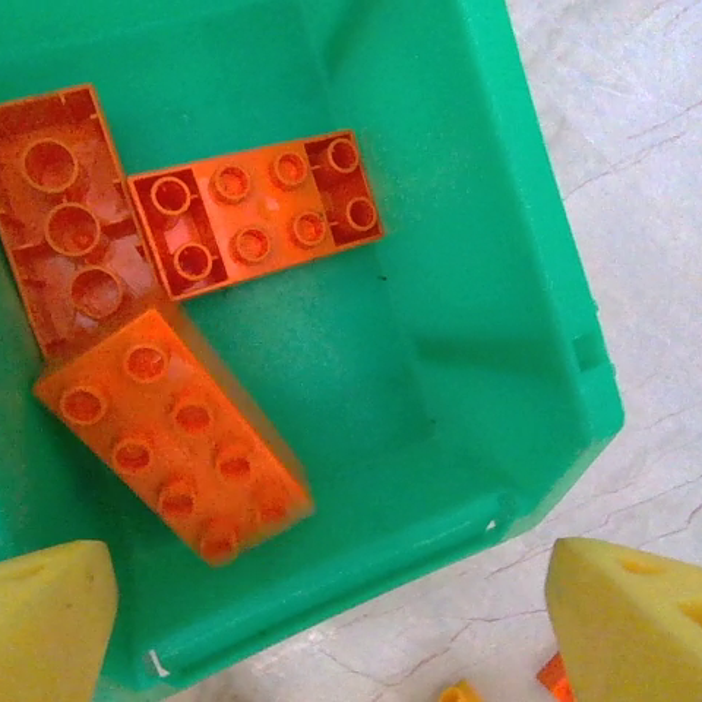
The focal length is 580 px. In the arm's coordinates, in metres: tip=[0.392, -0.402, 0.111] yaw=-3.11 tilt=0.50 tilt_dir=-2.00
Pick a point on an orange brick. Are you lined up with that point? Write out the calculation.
Orange brick: at (151, 401)
Going straight down, the gripper lands at: (276, 490)
Error right in the image ≈ -0.029 m
Error up in the image ≈ 0.024 m
Image right, in the arm's axes = (cos(yaw), sin(yaw)) = (cos(-3.11), sin(-3.11)) = (-1.000, -0.032)
Image up, in the arm's axes = (-sin(yaw), cos(yaw)) = (0.032, -1.000)
Move = error right * image right + error up * image up = -0.029 * (-1.000, -0.032) + 0.024 * (0.032, -1.000) = (0.030, -0.023) m
Target = tip + move = (0.392, -0.402) + (0.030, -0.023) = (0.422, -0.425) m
Length of the move = sqrt(0.030^2 + (-0.023)^2) = 0.038 m
Lined up (within 0.02 m)? 0.038 >= 0.02, so no
